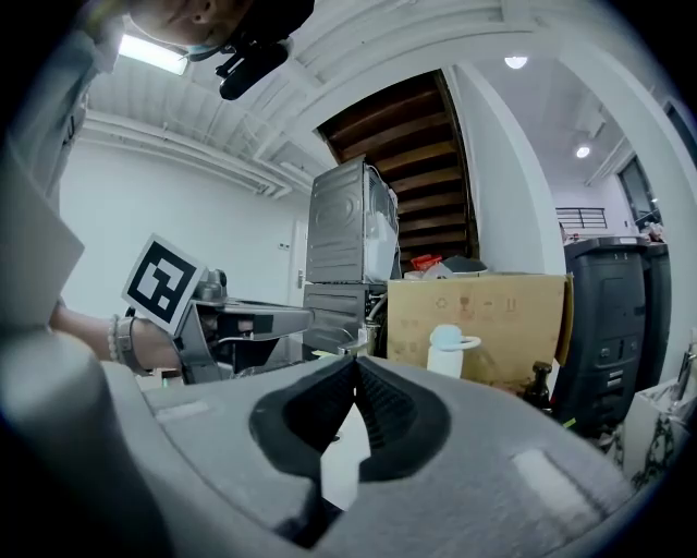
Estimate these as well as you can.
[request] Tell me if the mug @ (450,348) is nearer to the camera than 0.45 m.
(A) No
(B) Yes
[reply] (B) Yes
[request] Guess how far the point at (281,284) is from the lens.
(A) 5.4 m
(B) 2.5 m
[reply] (B) 2.5 m
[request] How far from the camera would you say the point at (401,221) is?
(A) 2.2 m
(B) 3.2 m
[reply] (A) 2.2 m
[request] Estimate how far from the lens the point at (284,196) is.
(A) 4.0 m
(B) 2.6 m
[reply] (B) 2.6 m
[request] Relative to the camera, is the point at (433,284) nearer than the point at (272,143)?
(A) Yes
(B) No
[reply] (A) Yes
